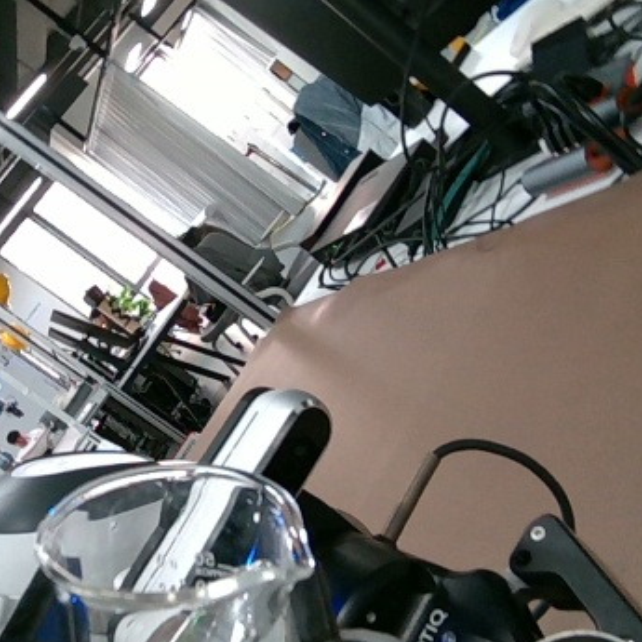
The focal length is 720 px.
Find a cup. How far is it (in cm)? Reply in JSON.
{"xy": [173, 562], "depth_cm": 16.2}
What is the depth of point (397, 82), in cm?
103.9
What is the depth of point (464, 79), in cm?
84.9
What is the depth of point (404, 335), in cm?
80.2
